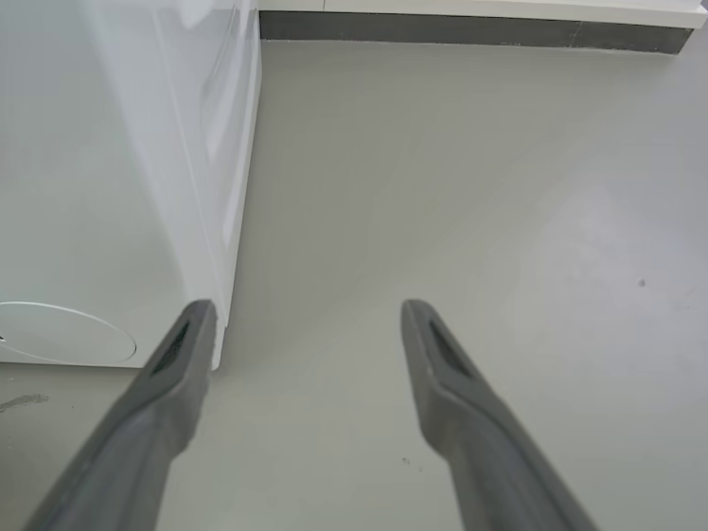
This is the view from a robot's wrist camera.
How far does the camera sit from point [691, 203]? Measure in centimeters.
Point [691, 203] appears at a camera distance of 61.4 centimetres.
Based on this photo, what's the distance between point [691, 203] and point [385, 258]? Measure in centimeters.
A string stretched from point [691, 203] to point [385, 258] would measure 39.2 centimetres.
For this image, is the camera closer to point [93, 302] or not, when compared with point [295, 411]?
yes
